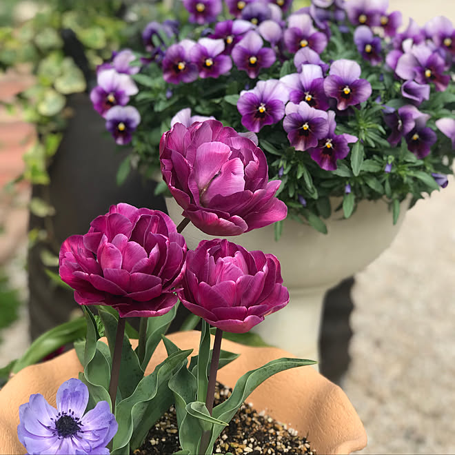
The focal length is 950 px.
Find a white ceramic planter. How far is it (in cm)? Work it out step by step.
Position in the image: (311, 265)
Endpoints: (255, 329), (406, 207)
Span in the image = sqrt((406 - 255)^2 + (329 - 207)^2) = 194 px
Physical span ≈ 20.5 cm
Distance from the camera = focal length * physical span / span in the image = 950 * 20.5 / 194 = 100.4 cm
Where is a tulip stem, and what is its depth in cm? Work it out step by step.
Position in the image: (116, 362)
Endpoints: (112, 411), (121, 318)
Span in the image = sqrt((121 - 112)^2 + (411 - 318)^2) = 93 px
Physical span ≈ 7.0 cm
Distance from the camera = focal length * physical span / span in the image = 950 * 7.0 / 93 = 71.5 cm
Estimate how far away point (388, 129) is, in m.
0.92
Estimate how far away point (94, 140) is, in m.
1.23
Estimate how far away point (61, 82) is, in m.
1.35
